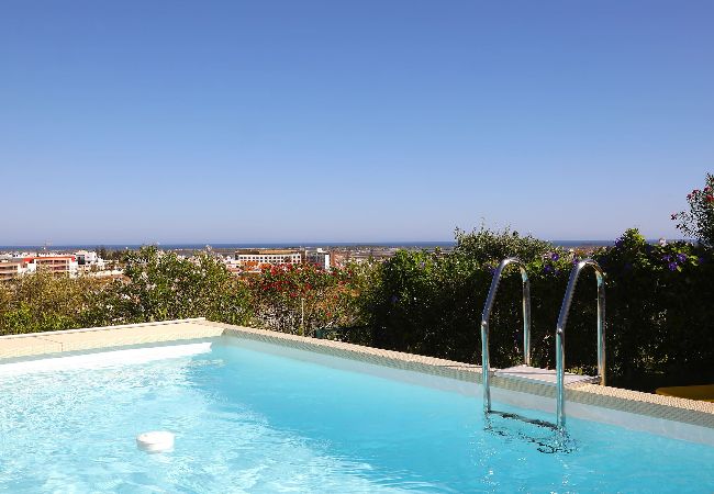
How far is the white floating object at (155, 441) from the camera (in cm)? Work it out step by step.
Edge pixels: (135, 441), (174, 441)
True span ≈ 27.9 cm
Apparent span = 174 - 135 = 39 px
Focal length ≈ 730 px
Depth = focal length * true span / apparent span = 730 * 27.9 / 39 = 522.2 cm
